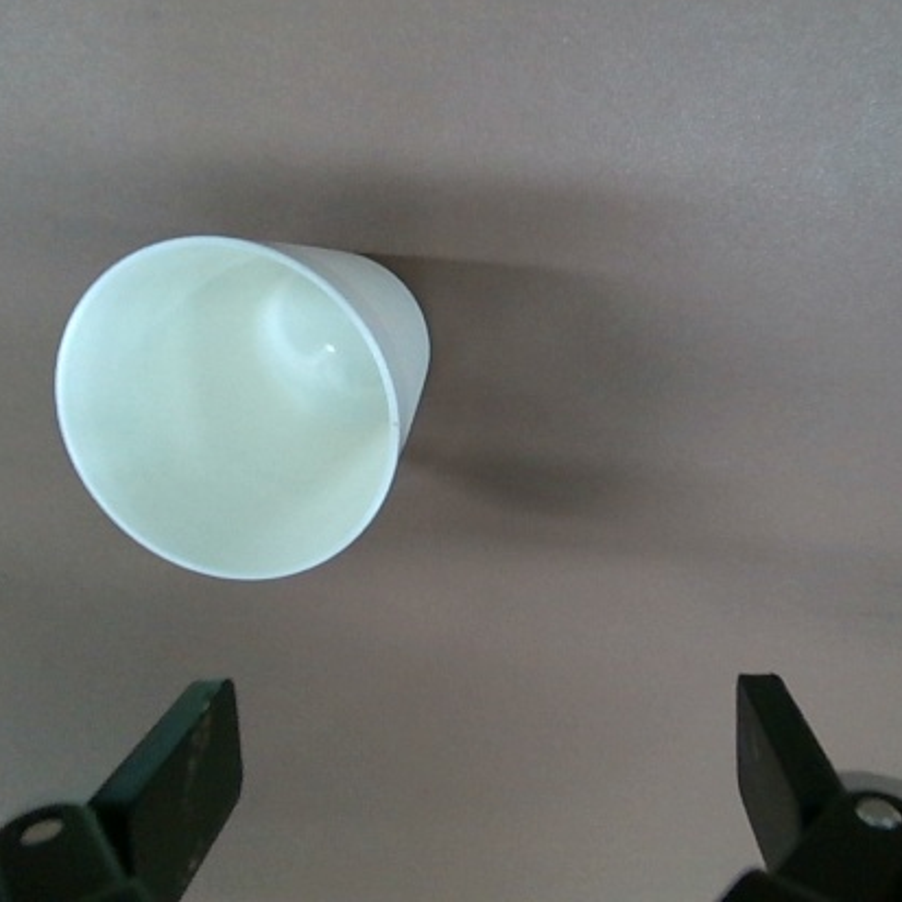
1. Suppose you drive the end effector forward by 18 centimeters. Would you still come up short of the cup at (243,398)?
no
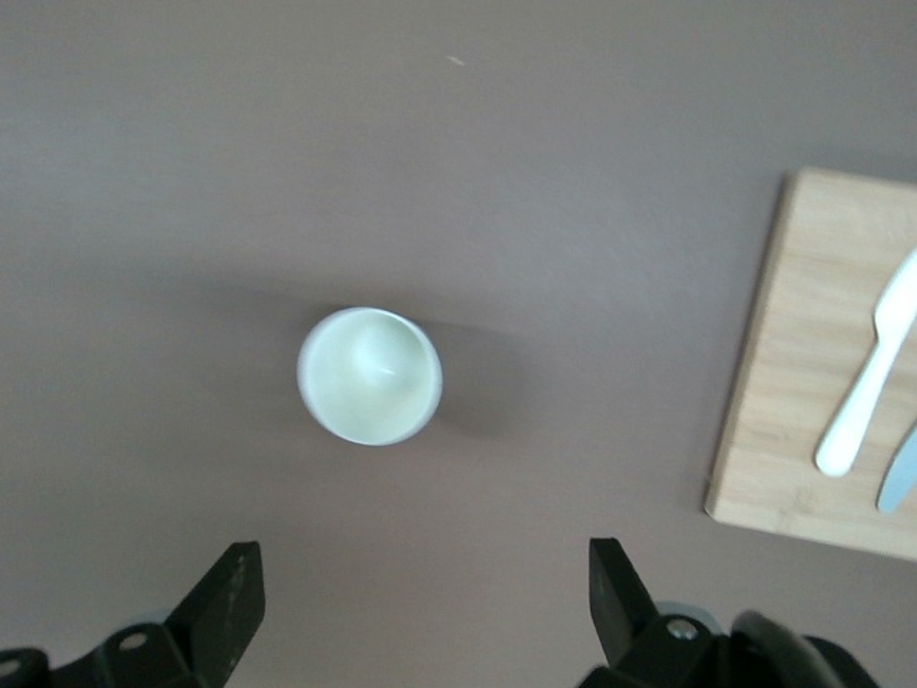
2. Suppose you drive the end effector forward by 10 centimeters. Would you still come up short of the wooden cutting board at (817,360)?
yes
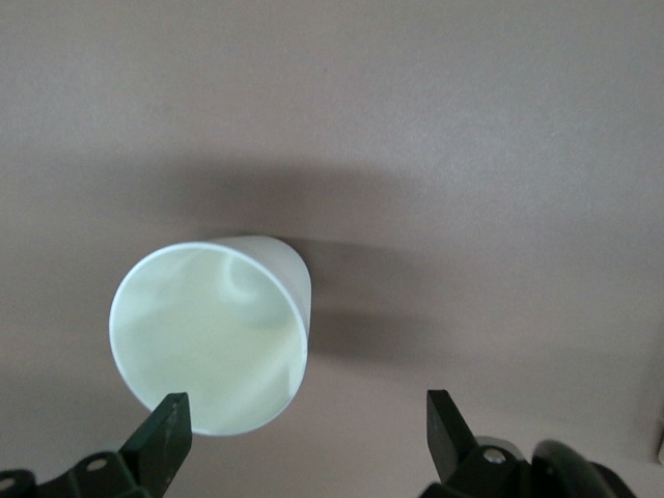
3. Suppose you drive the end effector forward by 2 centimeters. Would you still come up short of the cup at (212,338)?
yes
